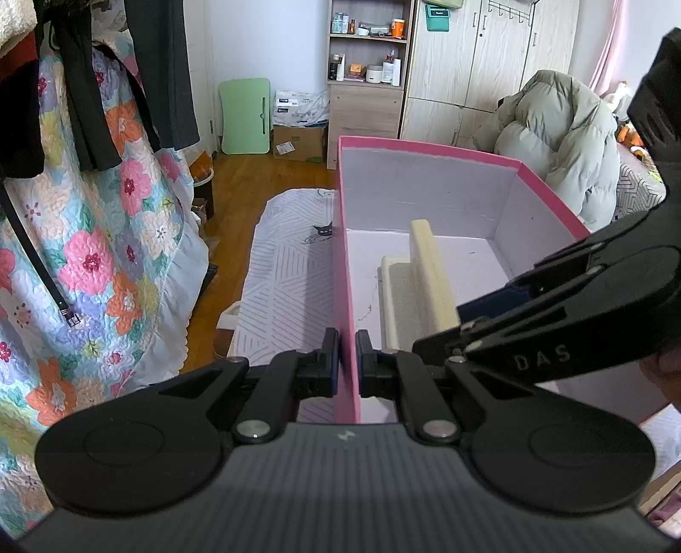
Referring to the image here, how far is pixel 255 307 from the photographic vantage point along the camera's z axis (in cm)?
25.6

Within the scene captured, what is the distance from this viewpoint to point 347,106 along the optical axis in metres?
1.80

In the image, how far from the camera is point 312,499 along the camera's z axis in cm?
4.2

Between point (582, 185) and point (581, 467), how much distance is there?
94.5 cm

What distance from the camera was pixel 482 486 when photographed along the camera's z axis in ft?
0.14

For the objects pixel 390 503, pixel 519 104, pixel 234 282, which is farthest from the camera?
pixel 234 282

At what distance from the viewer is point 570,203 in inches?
28.67

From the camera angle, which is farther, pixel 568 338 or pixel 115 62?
pixel 115 62

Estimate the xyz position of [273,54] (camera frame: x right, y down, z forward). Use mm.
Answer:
(-480, -1420, 1785)

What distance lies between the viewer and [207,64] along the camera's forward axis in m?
1.73

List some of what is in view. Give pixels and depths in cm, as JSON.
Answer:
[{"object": "striped bed sheet", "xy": [289, 264], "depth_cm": 30.2}, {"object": "floral quilt", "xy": [106, 255], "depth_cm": 58.2}, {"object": "green board", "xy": [246, 114], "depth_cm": 205.9}, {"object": "remote", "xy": [432, 277], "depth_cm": 20.8}, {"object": "pink box", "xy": [425, 149], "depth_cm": 29.2}, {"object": "grey puffer jacket", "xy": [561, 141], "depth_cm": 78.7}]

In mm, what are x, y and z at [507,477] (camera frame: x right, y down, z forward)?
(29, 37, 41)

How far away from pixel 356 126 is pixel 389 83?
360 millimetres

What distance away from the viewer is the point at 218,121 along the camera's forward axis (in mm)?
2083

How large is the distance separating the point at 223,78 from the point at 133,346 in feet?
6.45

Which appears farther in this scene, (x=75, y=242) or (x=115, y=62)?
(x=115, y=62)

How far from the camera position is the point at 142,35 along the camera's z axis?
499 millimetres

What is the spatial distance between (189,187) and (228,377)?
1164 millimetres
